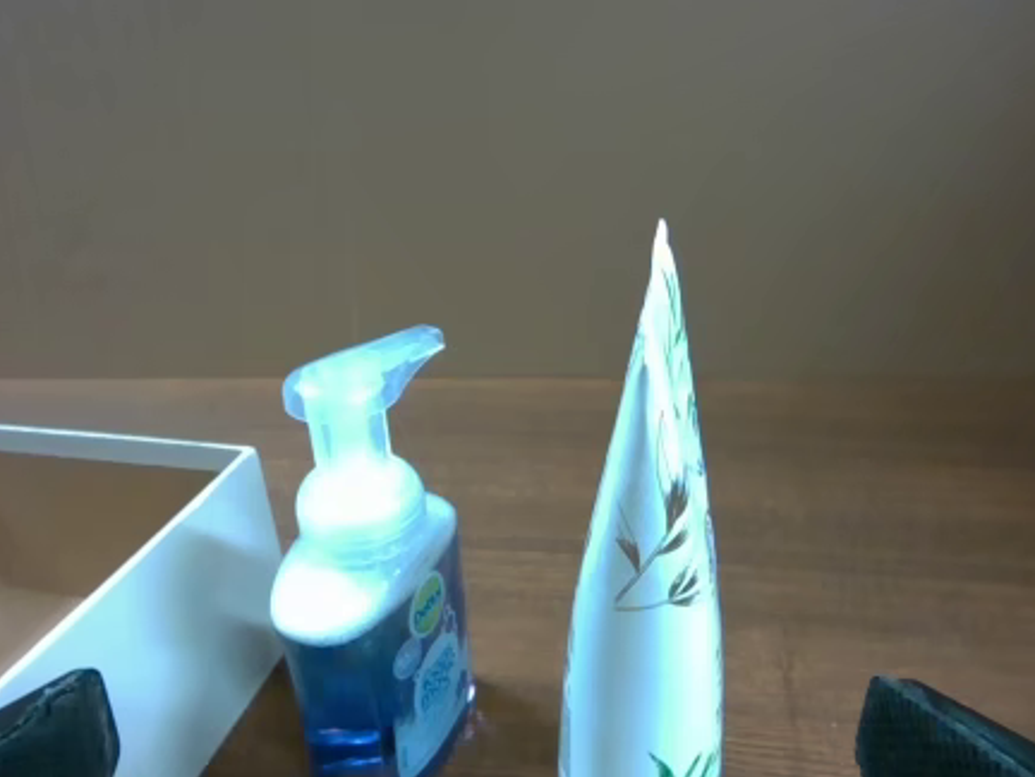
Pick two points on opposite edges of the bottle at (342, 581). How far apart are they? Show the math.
True span ≈ 6.2 cm
Opposite edges: (274, 587), (458, 571)
Span in pixels = √((458 − 274)² + (587 − 571)²) = 185 px
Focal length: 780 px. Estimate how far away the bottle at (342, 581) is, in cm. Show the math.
Depth = focal length × true span / span in pixels = 780 × 6.2 / 185 = 26.1 cm
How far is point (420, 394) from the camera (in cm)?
62.0
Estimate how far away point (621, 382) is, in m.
0.62
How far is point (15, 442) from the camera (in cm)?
36.4
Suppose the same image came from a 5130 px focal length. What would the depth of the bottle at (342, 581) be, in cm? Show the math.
Depth = focal length × true span / span in pixels = 5130 × 6.2 / 185 = 171.9 cm
